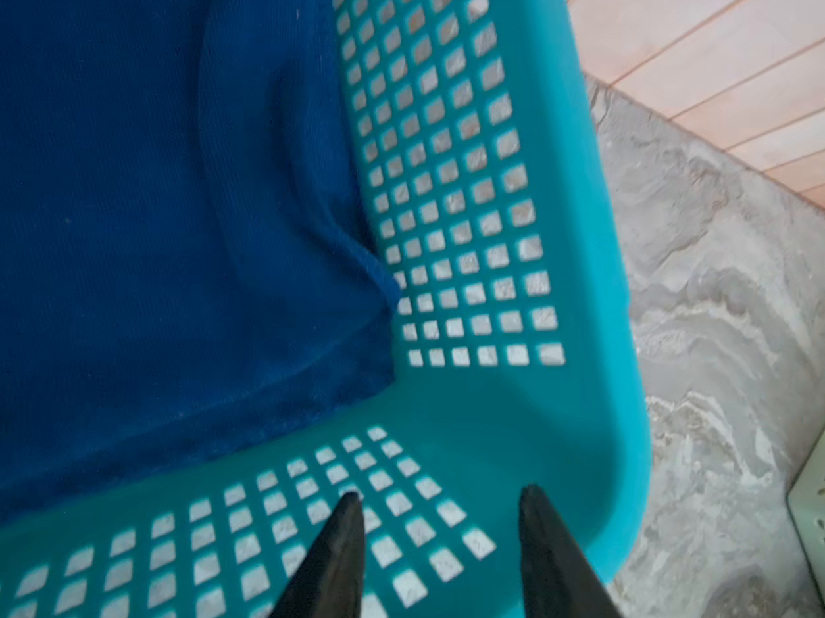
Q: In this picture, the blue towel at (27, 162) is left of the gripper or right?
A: left
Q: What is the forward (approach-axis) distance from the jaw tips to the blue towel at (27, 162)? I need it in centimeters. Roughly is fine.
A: 8
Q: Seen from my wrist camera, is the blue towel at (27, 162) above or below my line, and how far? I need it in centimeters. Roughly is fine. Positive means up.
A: 5
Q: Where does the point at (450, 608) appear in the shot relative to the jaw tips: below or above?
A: below
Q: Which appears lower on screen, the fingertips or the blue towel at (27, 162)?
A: the fingertips
